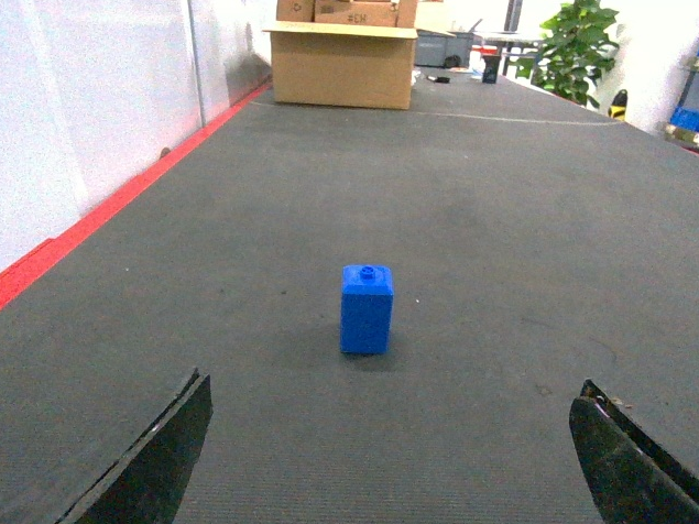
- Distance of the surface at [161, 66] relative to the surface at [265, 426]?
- 34.8 inches
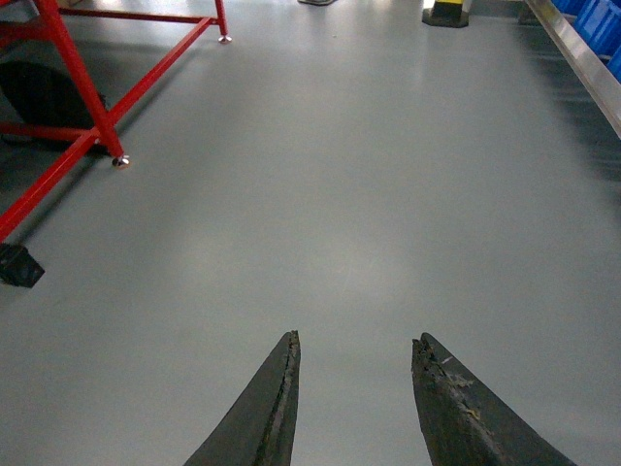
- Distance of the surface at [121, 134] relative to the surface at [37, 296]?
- 37.0 inches
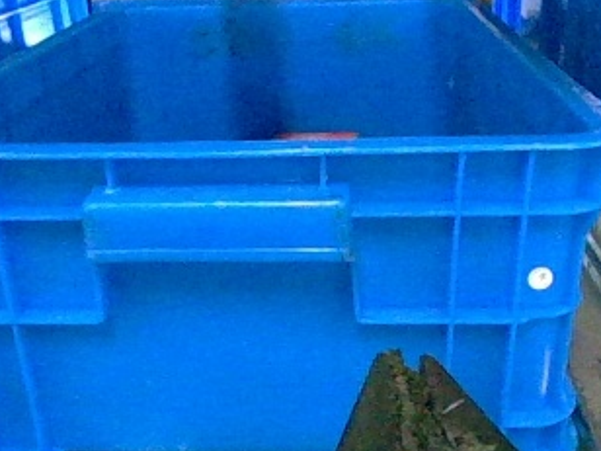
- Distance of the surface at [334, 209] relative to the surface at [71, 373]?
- 5.7 inches
